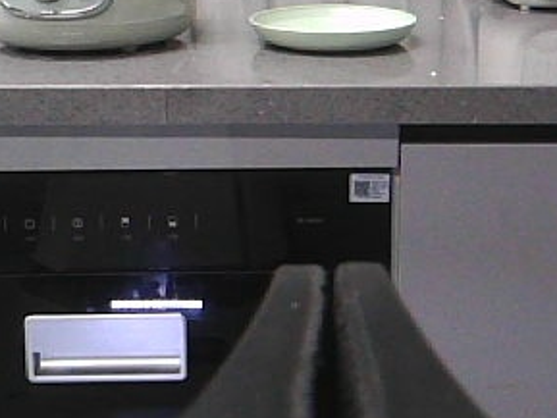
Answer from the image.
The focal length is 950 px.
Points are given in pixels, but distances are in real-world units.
[INFO] spatial distance the point at 438,91 to the point at 502,359: 30 cm
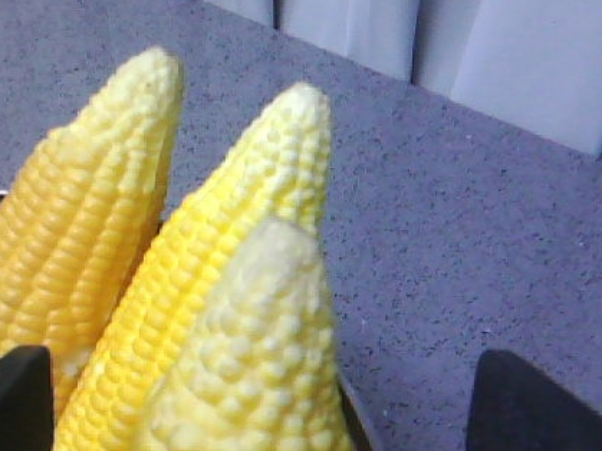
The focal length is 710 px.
[INFO] spatial distance the point at 474,410 to the point at 115,150: 11 cm
